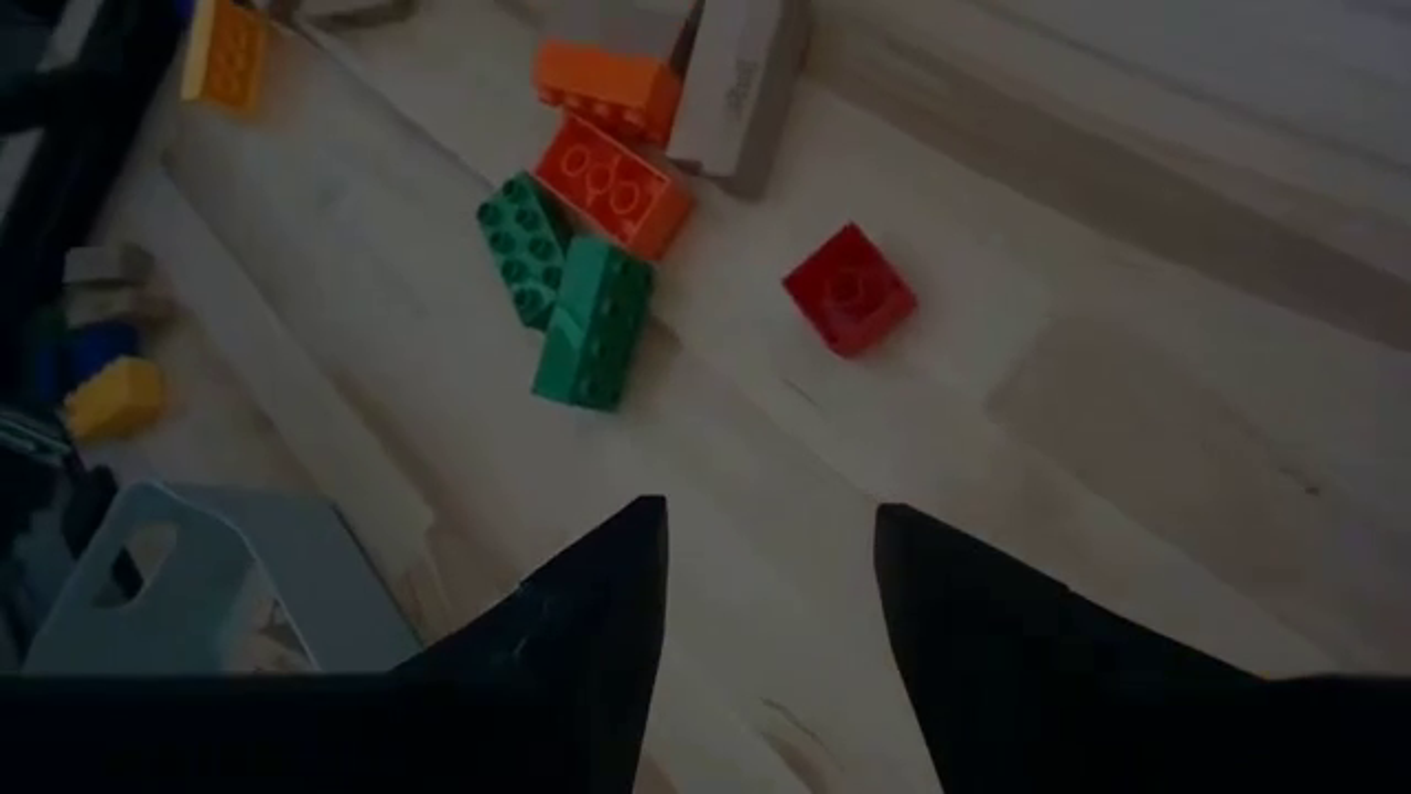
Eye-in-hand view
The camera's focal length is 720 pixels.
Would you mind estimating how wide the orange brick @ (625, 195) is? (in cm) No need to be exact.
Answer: 3 cm
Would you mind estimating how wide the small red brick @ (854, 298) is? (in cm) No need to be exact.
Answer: 3 cm
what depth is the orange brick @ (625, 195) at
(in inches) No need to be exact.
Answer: 11 in
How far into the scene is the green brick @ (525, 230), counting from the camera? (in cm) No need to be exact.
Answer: 31 cm
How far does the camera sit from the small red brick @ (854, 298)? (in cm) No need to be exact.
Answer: 23 cm
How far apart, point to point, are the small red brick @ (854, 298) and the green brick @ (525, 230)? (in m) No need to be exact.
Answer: 0.15 m
